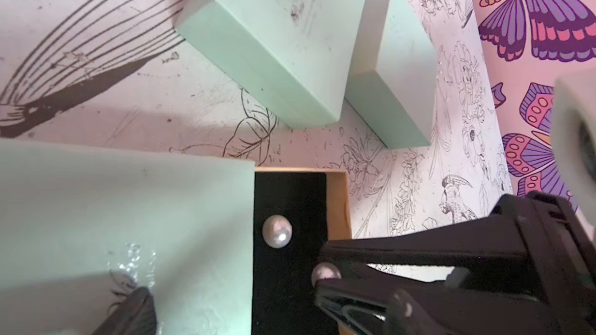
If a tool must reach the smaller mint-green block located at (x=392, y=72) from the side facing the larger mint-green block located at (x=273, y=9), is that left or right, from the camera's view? Left
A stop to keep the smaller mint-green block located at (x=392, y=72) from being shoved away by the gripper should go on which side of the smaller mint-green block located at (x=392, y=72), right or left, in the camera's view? Right
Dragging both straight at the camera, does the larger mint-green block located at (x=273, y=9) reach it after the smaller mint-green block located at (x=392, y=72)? No
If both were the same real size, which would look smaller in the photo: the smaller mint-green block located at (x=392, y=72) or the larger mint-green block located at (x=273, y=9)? The smaller mint-green block
